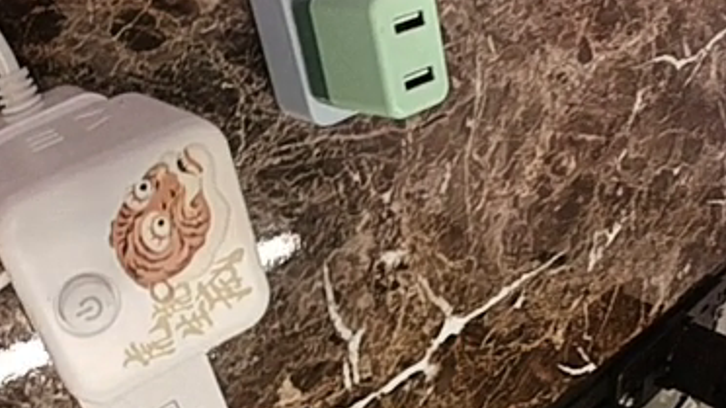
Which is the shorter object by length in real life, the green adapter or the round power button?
round power button

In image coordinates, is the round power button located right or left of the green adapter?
left

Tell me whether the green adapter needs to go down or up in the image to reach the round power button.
down

